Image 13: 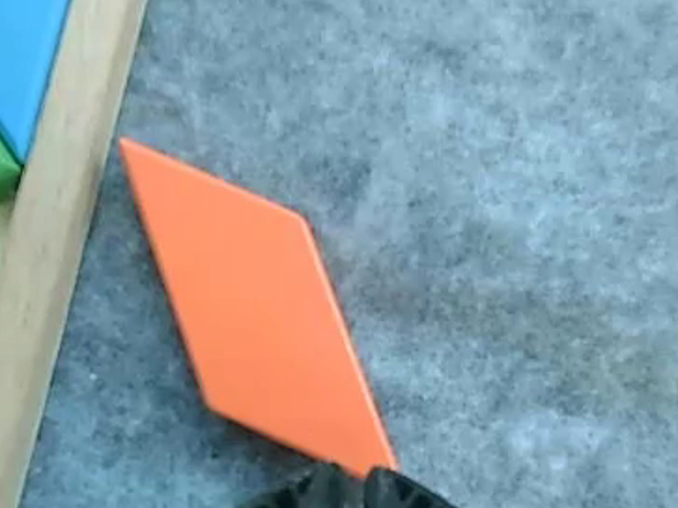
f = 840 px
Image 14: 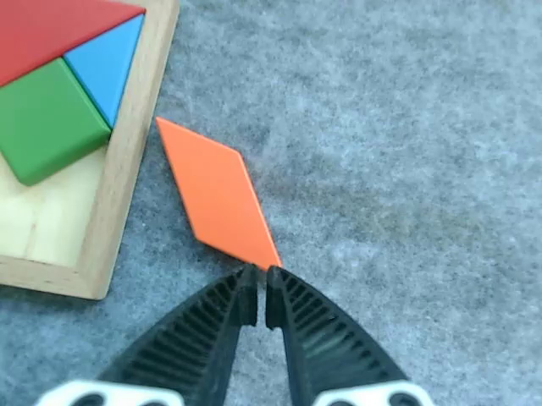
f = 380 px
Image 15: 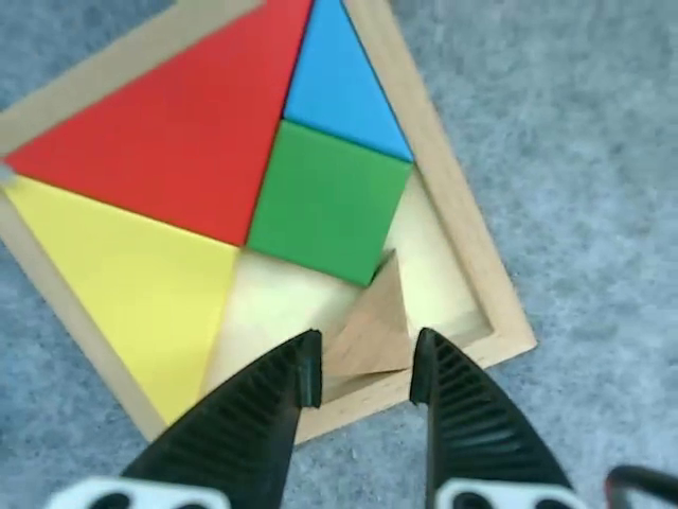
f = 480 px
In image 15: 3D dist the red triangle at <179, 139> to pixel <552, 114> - 9.7 cm
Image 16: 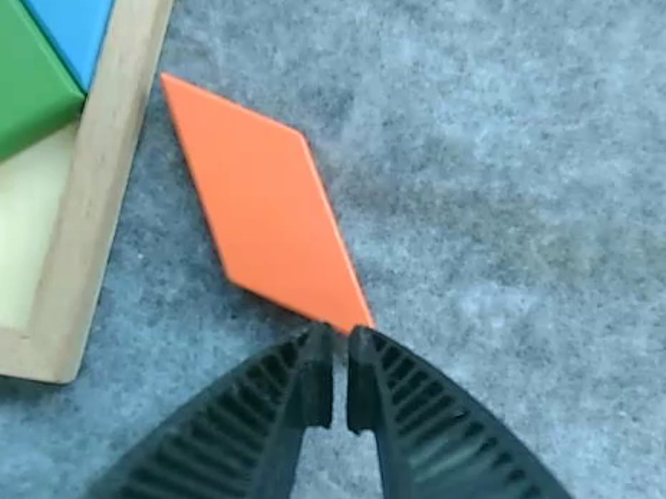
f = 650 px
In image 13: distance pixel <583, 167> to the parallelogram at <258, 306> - 6.6 cm
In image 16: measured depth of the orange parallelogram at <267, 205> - 13.6 cm
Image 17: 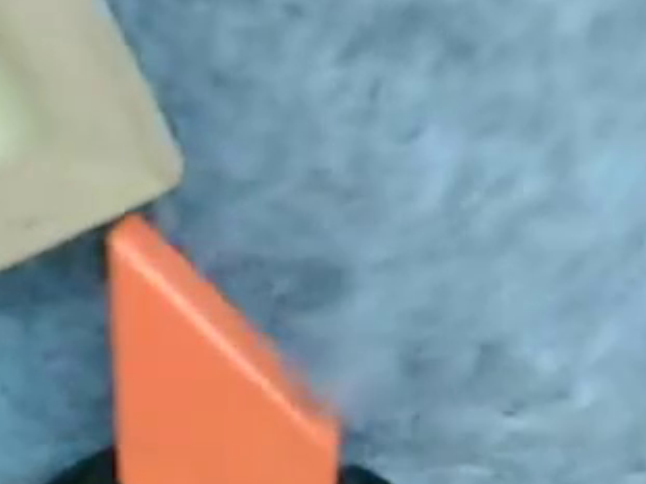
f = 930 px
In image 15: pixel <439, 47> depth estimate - 12.2 cm
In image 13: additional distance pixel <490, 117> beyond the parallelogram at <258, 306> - 2.2 cm
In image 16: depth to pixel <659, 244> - 14.8 cm
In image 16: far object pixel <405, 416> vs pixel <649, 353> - Pixel <649, 353>
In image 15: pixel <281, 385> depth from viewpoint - 10.2 cm
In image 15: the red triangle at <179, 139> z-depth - 12.2 cm
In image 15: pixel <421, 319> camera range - 13.9 cm
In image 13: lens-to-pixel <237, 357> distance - 13.5 cm
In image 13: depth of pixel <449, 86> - 16.0 cm
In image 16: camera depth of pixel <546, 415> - 14.2 cm
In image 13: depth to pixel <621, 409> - 14.3 cm
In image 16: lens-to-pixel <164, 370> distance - 14.1 cm
